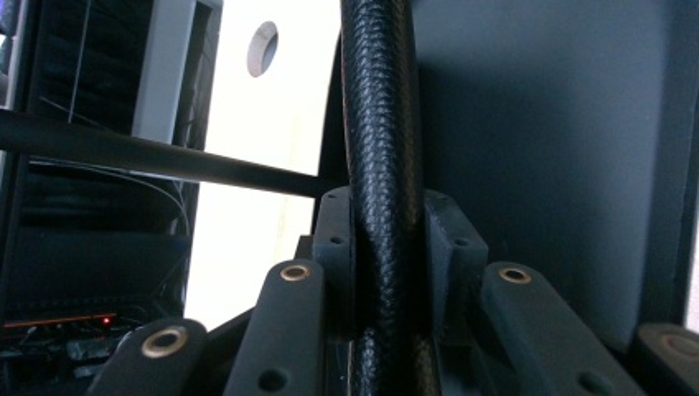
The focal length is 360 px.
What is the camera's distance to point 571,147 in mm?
146

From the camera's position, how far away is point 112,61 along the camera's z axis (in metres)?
1.398

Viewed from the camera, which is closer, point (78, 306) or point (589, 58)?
point (589, 58)

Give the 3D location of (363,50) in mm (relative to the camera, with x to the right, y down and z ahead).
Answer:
(4, -40, 96)

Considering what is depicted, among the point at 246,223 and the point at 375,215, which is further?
the point at 246,223

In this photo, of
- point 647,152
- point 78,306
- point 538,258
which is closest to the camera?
point 647,152

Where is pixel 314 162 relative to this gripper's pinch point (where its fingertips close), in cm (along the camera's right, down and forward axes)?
(-3.5, -3.3, 14.3)

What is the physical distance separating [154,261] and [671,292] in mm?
1633

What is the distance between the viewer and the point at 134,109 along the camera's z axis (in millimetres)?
1479

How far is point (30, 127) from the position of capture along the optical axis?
0.322ft

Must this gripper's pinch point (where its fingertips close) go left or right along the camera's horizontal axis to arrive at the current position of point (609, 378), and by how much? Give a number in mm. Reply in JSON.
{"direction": "right", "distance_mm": 26}

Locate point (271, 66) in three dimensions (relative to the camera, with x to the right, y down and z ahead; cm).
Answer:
(-6.7, -11.1, 30.2)

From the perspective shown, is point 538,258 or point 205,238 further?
point 205,238

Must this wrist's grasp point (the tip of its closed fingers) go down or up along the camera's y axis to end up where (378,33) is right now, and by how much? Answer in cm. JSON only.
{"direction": "up", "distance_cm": 5.2}

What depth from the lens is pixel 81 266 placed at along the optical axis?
51.73 inches

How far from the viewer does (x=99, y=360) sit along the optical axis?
1.409 m

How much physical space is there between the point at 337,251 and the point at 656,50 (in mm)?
142

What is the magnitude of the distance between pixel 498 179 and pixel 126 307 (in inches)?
67.62

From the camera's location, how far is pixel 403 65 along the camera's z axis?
0.316 feet

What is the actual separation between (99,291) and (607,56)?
5.582 feet

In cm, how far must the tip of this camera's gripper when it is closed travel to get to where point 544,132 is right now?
9.2

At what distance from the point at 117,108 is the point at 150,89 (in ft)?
0.703

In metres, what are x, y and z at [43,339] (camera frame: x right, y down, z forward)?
(-1.129, 0.518, 1.310)

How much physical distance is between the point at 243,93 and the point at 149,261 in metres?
1.373

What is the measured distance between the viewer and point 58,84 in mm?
1310

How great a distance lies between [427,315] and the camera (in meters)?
0.088

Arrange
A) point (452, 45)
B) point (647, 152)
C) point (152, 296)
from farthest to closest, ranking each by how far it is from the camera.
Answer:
point (152, 296) > point (452, 45) > point (647, 152)
